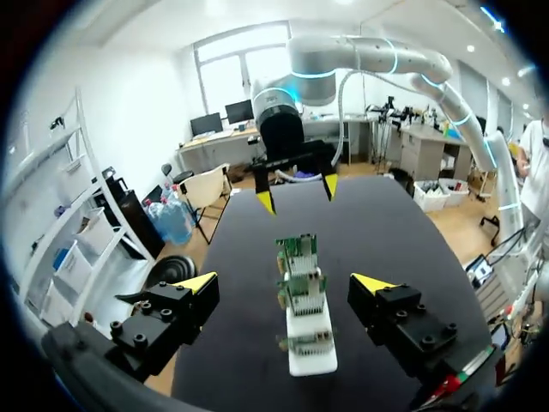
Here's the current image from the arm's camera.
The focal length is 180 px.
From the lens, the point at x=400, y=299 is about 6 cm away.
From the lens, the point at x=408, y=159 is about 164 cm away.
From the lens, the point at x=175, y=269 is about 73 cm away.
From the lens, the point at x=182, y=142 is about 253 cm away.
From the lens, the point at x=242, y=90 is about 251 cm away.
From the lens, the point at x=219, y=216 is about 197 cm away.
